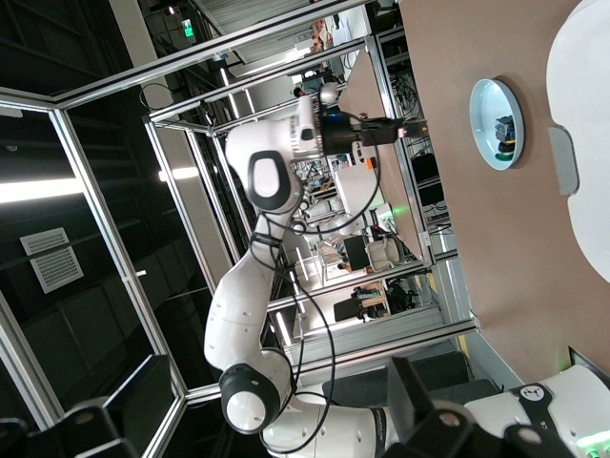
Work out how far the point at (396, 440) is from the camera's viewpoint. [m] Estimated at 0.675 m.
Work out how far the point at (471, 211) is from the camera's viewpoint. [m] Estimated at 1.050 m.
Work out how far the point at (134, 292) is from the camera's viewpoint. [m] Estimated at 1.333 m.
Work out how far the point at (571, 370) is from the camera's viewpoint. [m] Estimated at 0.691 m.
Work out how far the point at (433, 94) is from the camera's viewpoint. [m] Estimated at 1.062 m.
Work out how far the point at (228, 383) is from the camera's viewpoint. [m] Estimated at 0.566 m.
